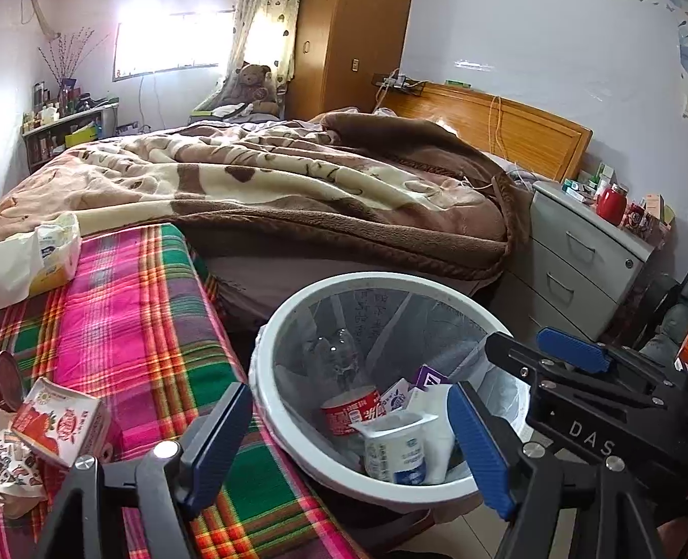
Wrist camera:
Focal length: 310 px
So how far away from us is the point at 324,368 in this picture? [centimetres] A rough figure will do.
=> The point at 324,368 sits about 28 centimetres away.
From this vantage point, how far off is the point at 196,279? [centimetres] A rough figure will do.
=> Its depth is about 31 centimetres.
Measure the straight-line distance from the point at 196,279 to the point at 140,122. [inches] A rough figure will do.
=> Estimated: 98 inches.
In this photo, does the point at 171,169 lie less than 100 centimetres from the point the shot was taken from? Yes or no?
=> Yes
